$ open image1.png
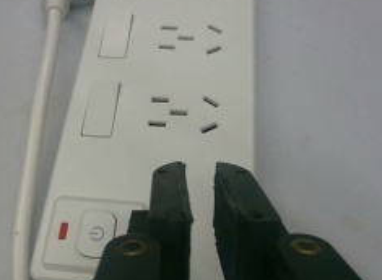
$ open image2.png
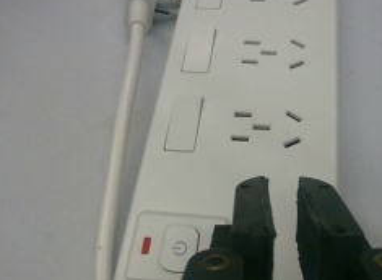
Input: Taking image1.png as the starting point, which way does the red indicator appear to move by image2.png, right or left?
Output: right
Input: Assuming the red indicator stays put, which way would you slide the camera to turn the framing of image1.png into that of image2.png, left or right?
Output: left
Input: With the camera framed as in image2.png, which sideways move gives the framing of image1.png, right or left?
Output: right
